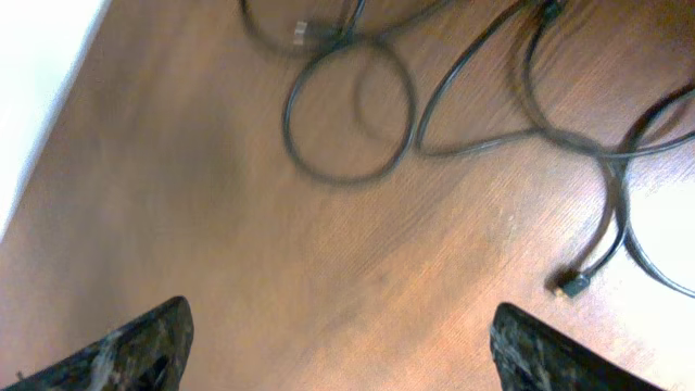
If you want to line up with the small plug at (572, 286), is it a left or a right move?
Right.
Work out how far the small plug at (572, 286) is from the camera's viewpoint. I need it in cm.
29.7 centimeters.
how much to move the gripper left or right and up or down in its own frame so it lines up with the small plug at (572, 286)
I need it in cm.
Right 19.2 centimeters, then down 12.3 centimeters.
